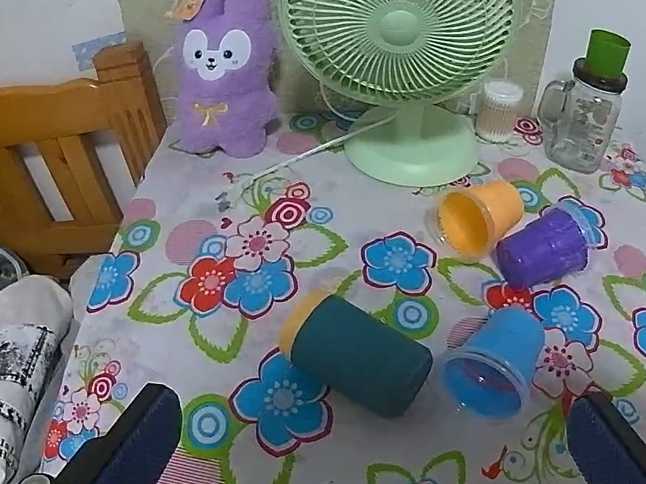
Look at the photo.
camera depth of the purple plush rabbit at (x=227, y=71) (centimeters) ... 51
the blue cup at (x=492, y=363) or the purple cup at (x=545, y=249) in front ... blue cup
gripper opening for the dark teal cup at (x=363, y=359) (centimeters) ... 6
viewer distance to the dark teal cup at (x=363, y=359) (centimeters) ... 34
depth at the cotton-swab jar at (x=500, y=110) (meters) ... 0.59
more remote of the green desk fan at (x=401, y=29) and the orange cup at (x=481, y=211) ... orange cup
